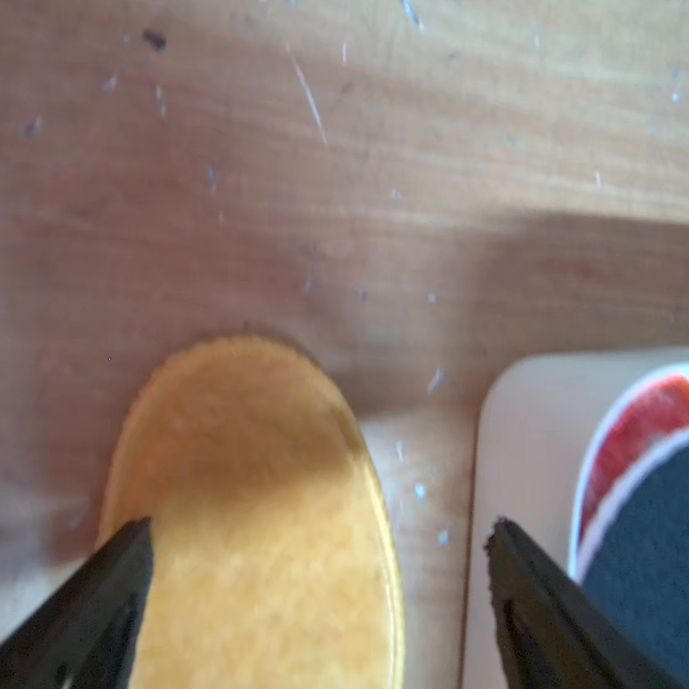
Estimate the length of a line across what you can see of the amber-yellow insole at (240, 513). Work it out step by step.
Actual span ≈ 6.9 cm
Edges: (102, 513), (386, 513)
Span in pixels = 386 − 102 = 284 px
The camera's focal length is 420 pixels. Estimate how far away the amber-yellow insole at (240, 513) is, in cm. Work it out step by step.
Distance from the camera = focal length × actual span / span in pixels = 420 × 6.9 / 284 = 10.2 cm
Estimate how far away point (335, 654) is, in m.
0.106
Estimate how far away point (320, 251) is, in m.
0.107
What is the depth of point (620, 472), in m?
0.106
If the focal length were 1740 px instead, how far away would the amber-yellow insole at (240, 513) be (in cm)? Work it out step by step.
Distance from the camera = focal length × actual span / span in pixels = 1740 × 6.9 / 284 = 42.3 cm
